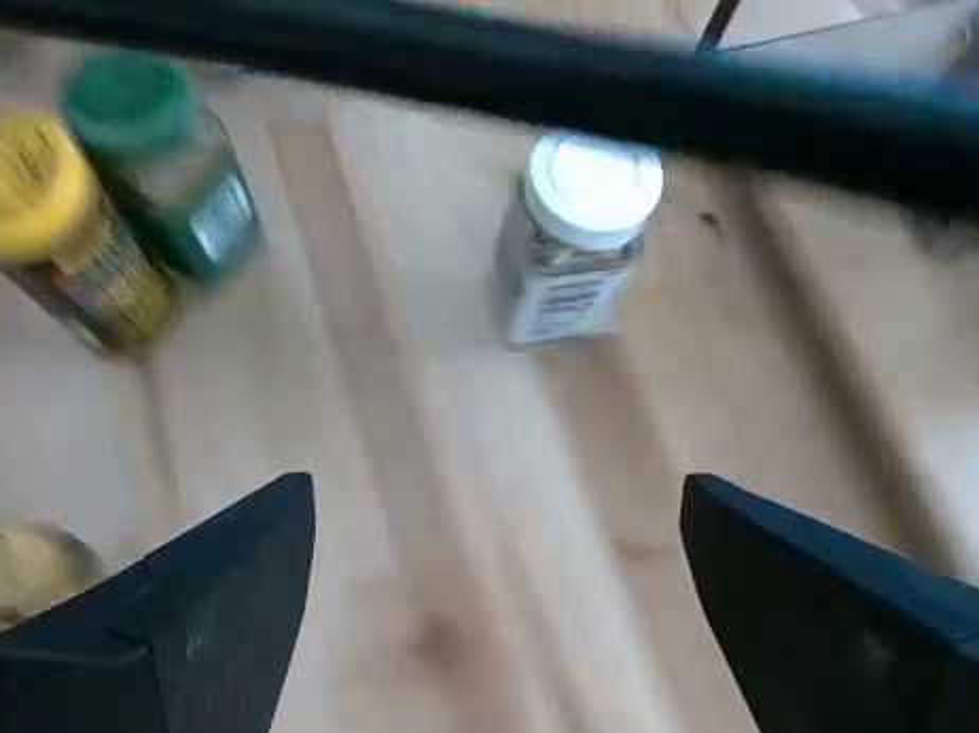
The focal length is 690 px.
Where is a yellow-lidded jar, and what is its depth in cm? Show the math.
Location: (22, 204)
Edge pixels: (11, 278), (101, 188)
Size in pixels = sqrt((101 - 11)**2 + (278 - 188)**2) = 127 px
Physical size ~ 4.3 cm
Distance from the camera = focal length * physical size / size in pixels = 690 * 4.3 / 127 = 23.4 cm
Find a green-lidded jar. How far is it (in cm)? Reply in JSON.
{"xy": [153, 136], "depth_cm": 22.6}
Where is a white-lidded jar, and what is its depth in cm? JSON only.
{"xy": [590, 189], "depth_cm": 22.7}
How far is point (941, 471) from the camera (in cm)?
26.8
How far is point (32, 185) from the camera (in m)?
0.215
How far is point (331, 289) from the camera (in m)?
0.328
